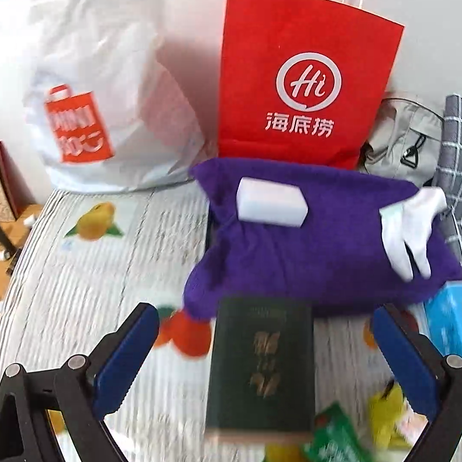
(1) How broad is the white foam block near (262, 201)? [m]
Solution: Around 0.054 m, I'd say.
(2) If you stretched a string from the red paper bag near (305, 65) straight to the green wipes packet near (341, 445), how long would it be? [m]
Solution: Best guess: 0.407 m.
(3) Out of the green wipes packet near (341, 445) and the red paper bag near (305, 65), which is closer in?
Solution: The green wipes packet sits closer.
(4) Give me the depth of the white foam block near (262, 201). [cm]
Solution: Looks like 31.0 cm.
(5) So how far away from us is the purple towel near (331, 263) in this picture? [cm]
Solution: Depth: 31.4 cm.
